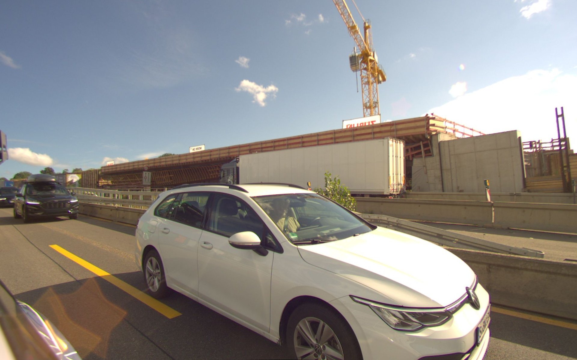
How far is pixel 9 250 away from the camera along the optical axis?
702 centimetres

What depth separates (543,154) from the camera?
31395 mm

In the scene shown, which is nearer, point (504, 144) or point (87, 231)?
point (87, 231)

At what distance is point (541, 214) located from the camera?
8492 mm

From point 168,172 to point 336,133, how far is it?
104 ft

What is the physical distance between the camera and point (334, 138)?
1042 inches

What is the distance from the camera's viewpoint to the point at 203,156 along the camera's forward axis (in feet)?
128

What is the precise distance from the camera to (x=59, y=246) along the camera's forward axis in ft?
24.4

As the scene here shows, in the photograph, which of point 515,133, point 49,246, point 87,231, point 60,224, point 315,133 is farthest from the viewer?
point 315,133

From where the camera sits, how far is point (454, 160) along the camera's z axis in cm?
2152

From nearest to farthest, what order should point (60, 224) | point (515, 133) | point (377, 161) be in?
point (60, 224)
point (377, 161)
point (515, 133)

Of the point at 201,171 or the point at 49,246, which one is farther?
the point at 201,171

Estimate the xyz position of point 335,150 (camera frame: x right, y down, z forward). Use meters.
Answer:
(3.41, -1.81, 19.81)

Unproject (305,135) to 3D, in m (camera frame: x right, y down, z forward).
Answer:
(2.06, -4.02, 28.69)

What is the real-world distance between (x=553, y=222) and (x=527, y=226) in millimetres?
584

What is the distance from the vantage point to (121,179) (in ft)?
196

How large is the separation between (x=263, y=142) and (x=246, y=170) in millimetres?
6389

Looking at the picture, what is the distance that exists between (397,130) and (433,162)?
3474 mm

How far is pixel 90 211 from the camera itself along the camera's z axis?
15039 mm

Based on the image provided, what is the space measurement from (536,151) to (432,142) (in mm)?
17377

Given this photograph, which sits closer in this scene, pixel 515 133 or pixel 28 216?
pixel 28 216

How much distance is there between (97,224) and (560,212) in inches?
599

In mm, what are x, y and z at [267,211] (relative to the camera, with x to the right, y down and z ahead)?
(-248, 462, 4392)
